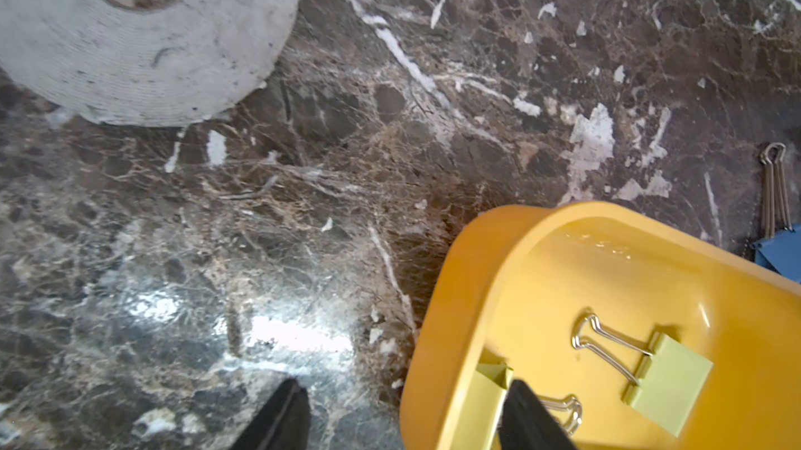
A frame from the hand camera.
State the gripper-frame displacement from the fingertips to the white tape roll.
A. right: 9.4 cm, up: 6.1 cm, forward: 8.7 cm B. right: 9.4 cm, down: 6.1 cm, forward: 8.7 cm C. left: 9.4 cm, down: 6.1 cm, forward: 8.7 cm D. left: 9.4 cm, up: 6.1 cm, forward: 8.7 cm
-> D
